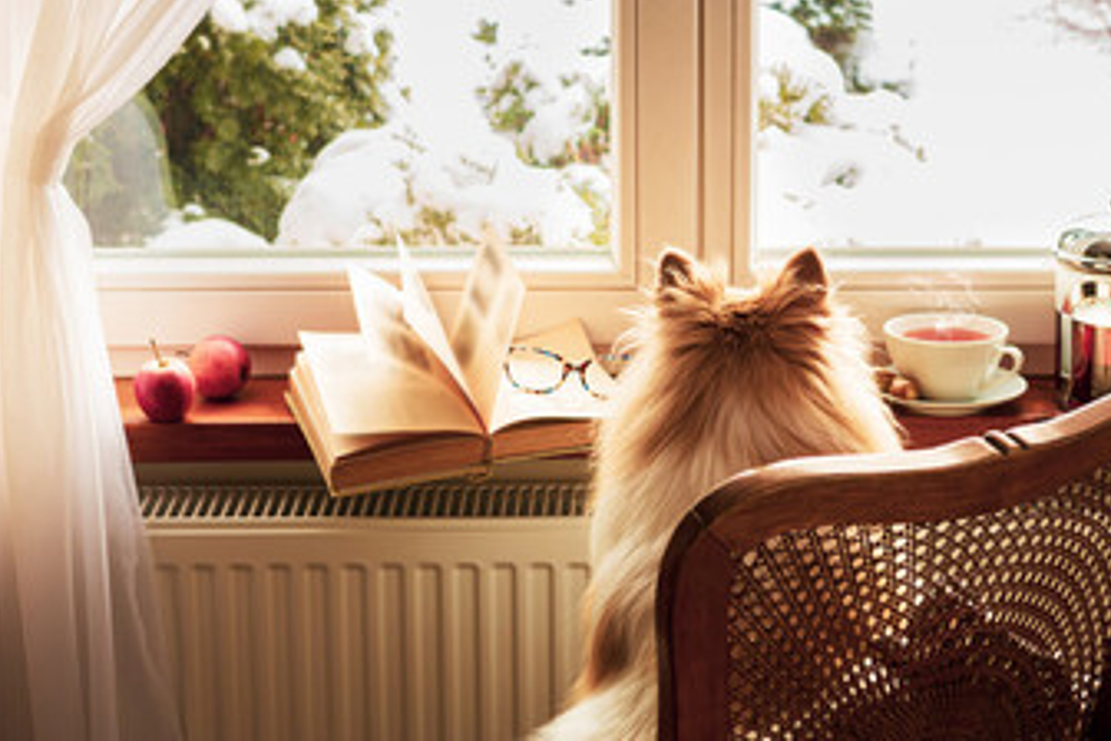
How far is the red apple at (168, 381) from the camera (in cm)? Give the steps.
Endpoints: (153, 339), (153, 423)
Real size ~ 9.0 cm
Size in the image = 423 - 339 = 84 px
Focal length ~ 1690 px
Distance = focal length * real size / size in the image = 1690 * 9.0 / 84 = 181.1 cm
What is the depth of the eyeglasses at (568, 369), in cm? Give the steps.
Endpoints: (503, 365), (613, 386)
Real size ~ 12.5 cm
Size in the image = sqrt((613 - 503)**2 + (386 - 365)**2) = 112 px
Distance = focal length * real size / size in the image = 1690 * 12.5 / 112 = 188.6 cm
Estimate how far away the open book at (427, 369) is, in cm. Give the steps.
Endpoints: (287, 380), (614, 380)
Real size ~ 34.2 cm
Size in the image = 614 - 287 = 327 px
Distance = focal length * real size / size in the image = 1690 * 34.2 / 327 = 176.8 cm
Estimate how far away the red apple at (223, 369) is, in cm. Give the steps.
Endpoints: (219, 336), (219, 402)
Real size ~ 7.3 cm
Size in the image = 402 - 336 = 66 px
Distance = focal length * real size / size in the image = 1690 * 7.3 / 66 = 186.9 cm
